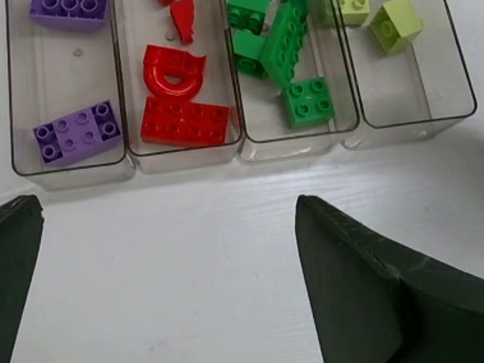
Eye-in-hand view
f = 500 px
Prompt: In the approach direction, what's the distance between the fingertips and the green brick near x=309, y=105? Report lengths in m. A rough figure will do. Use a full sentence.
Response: Measured along the approach axis, the fingertips are short of the green brick near x=309, y=105 by 0.18m.

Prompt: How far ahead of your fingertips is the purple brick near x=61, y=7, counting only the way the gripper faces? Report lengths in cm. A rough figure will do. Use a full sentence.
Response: Depth-wise, along the approach, the purple brick near x=61, y=7 lies in front of the fingers by 27cm.

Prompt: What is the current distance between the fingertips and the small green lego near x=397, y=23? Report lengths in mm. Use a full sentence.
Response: The separation between the fingertips and the small green lego near x=397, y=23 measures 307mm.

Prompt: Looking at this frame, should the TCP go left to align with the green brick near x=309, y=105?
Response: no

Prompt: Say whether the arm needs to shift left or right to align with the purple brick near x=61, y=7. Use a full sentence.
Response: Relative to the end effector, the purple brick near x=61, y=7 falls on the left.

